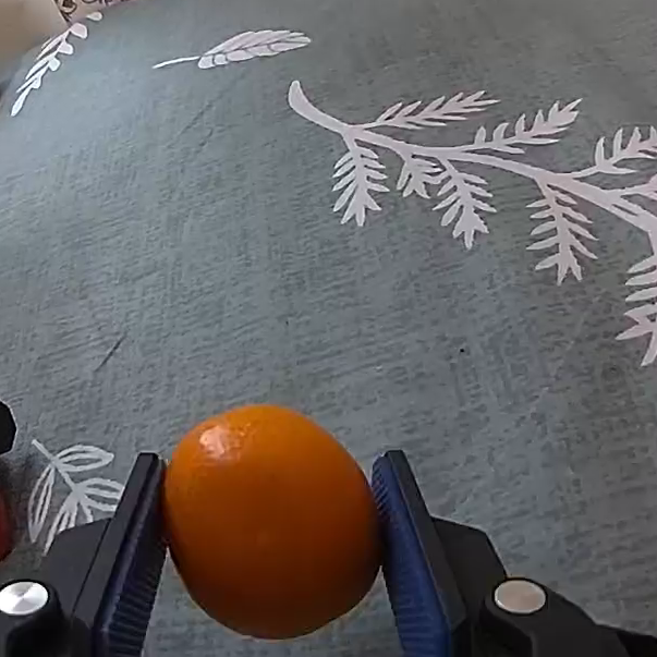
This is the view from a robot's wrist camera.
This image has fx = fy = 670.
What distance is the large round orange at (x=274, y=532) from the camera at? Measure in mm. 100
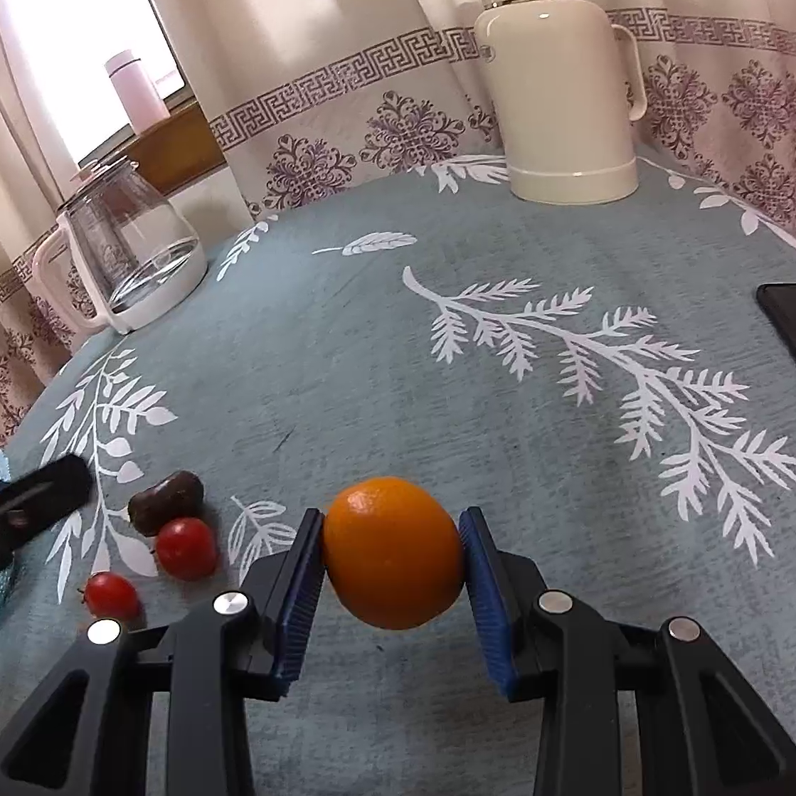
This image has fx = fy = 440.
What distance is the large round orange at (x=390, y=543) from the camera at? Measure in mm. 101
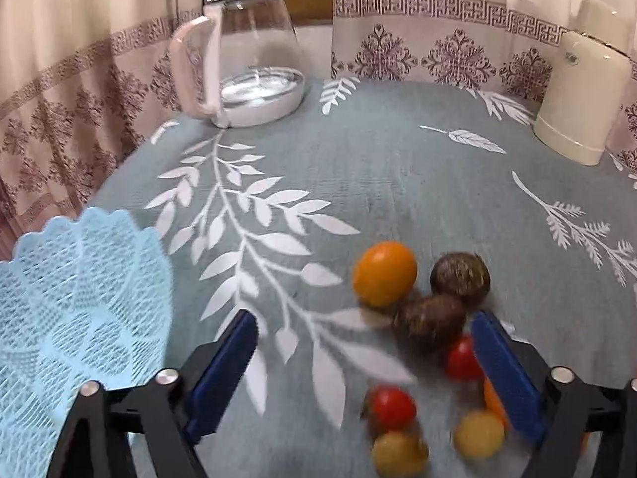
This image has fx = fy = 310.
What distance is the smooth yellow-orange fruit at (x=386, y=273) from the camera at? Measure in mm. 183
